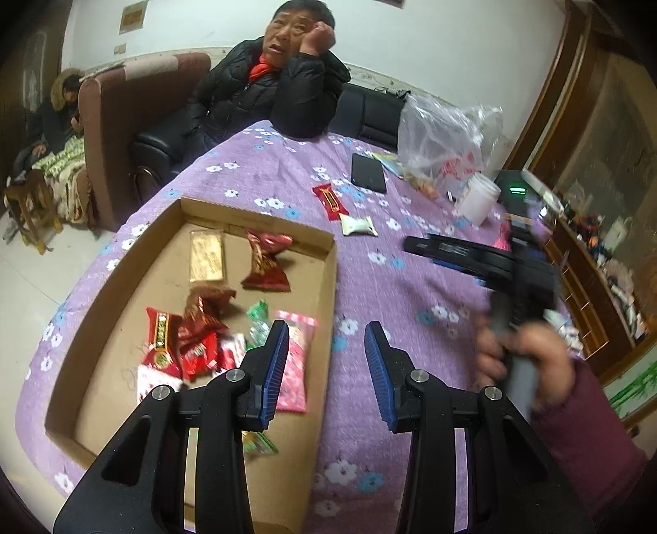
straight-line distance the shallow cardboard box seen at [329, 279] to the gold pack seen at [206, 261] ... 13.2 cm
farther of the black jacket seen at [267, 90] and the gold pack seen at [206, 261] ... the black jacket
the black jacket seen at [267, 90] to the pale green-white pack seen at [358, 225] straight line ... 50.7 cm
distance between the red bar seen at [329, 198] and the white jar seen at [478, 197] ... 35.4 cm
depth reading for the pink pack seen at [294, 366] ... 19.5 cm
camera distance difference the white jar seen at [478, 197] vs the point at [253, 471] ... 33.8 cm
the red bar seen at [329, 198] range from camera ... 38.5 cm
